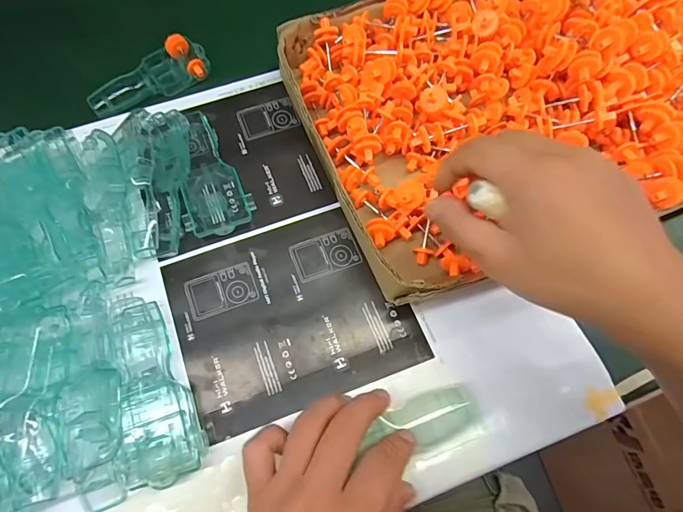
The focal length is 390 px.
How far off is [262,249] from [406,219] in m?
0.121

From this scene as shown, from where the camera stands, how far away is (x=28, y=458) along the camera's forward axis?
228 millimetres

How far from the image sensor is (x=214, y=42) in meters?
1.081

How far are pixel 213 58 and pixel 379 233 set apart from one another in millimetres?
1037

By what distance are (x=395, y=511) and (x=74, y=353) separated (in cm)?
23.4

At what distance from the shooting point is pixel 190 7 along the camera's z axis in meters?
1.007

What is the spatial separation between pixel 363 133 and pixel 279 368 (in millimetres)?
200

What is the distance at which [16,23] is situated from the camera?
74.3 centimetres

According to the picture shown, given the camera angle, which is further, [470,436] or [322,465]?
[470,436]

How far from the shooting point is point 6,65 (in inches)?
28.89

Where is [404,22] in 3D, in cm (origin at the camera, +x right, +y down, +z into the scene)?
(5.5, -21.4, 37.0)

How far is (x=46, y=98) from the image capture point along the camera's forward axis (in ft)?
2.664

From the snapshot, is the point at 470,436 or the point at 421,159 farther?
the point at 421,159

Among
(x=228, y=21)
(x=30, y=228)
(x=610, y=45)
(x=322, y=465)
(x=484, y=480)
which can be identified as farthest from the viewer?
(x=228, y=21)

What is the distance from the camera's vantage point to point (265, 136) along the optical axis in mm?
372

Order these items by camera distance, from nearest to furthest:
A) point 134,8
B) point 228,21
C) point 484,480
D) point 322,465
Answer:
point 322,465 < point 484,480 < point 134,8 < point 228,21

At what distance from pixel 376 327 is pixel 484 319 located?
86mm

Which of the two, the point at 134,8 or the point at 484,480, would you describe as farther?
the point at 134,8

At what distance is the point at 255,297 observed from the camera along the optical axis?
314mm

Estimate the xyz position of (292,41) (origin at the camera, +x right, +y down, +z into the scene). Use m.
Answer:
(-0.048, -0.204, 0.371)

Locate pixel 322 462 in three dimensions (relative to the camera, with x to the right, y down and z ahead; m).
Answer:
(-0.012, 0.116, 0.221)

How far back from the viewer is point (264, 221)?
338mm

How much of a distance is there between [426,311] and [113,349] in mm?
239
